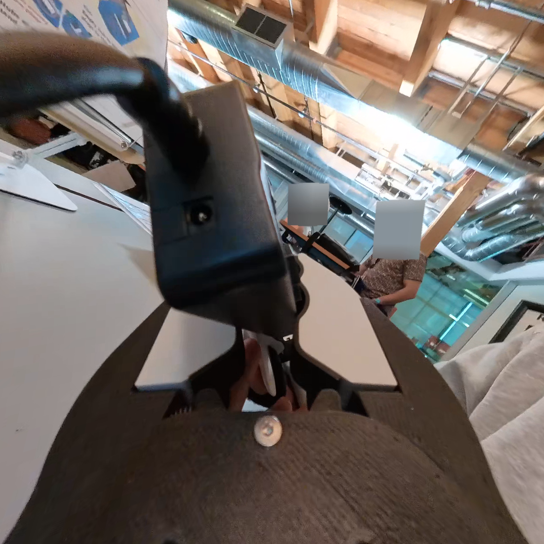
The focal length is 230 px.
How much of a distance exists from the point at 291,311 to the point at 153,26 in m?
0.574

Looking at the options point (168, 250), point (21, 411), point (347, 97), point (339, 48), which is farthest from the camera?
point (339, 48)

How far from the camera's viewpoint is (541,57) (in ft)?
6.539

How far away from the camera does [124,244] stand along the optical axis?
413 mm

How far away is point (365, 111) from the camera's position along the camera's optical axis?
2.557 meters

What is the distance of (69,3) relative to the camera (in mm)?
280

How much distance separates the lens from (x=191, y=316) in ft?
0.277

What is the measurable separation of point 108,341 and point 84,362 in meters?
0.033

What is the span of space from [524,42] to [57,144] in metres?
3.415

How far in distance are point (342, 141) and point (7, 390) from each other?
18.558 feet

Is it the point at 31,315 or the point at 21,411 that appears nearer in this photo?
the point at 21,411

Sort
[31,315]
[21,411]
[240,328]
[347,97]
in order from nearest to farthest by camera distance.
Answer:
[240,328] < [21,411] < [31,315] < [347,97]

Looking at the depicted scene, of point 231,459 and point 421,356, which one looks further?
point 421,356

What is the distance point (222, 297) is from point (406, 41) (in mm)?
3811

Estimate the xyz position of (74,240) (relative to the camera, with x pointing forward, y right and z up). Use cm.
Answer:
(31.8, -26.9, 4.2)

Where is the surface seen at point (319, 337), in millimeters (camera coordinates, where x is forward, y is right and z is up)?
(77, 16, -21)

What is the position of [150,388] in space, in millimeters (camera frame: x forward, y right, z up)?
(62, -32, -31)

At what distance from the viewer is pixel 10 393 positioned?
13.4 cm

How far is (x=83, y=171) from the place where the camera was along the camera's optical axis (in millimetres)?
3618

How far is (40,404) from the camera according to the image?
0.139 metres

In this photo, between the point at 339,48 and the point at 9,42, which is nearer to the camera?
the point at 9,42

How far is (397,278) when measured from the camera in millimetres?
2014

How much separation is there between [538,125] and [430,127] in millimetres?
846
